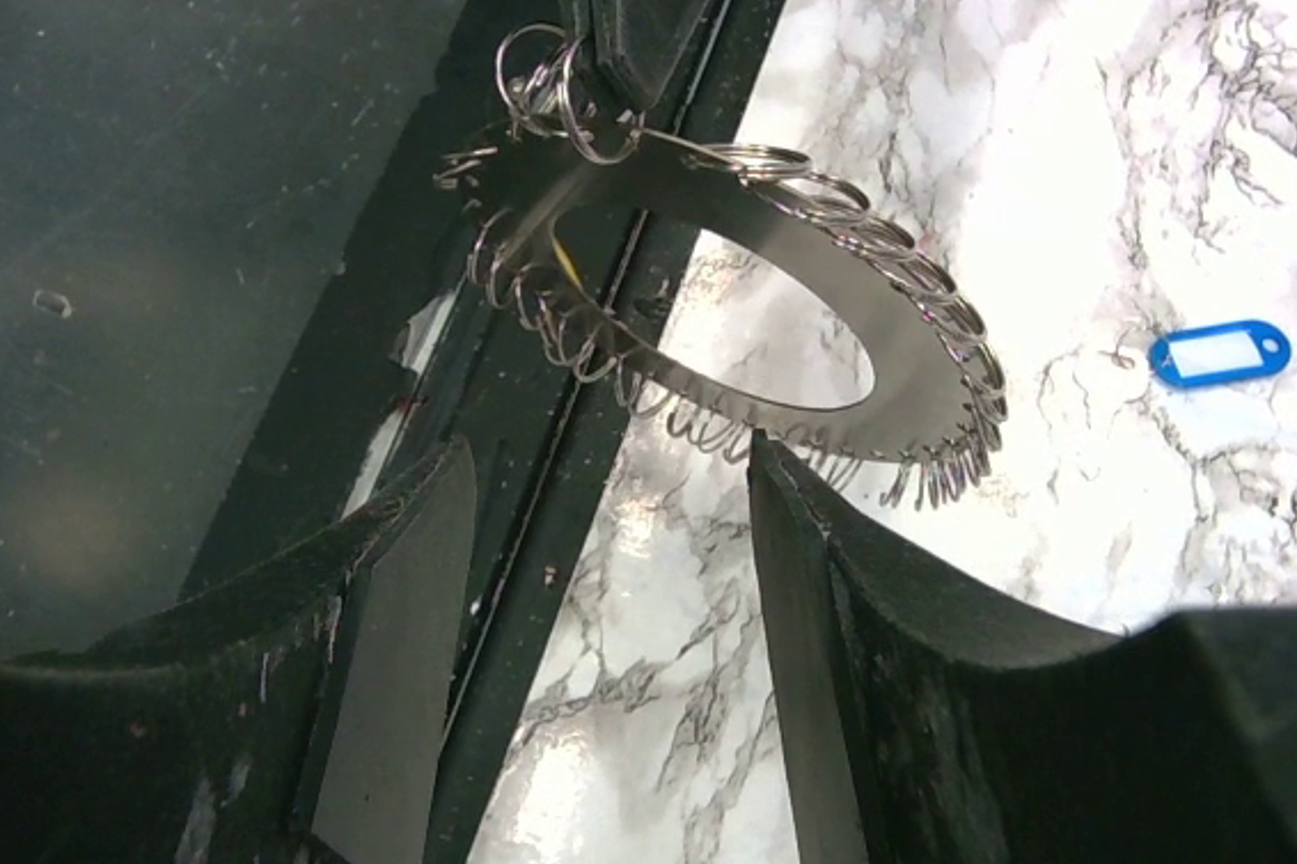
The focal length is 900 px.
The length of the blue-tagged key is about five centimetres.
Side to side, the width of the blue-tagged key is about two centimetres.
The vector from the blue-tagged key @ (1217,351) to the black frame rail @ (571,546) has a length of twenty-five centimetres.
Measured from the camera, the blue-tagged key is thirty-three centimetres away.
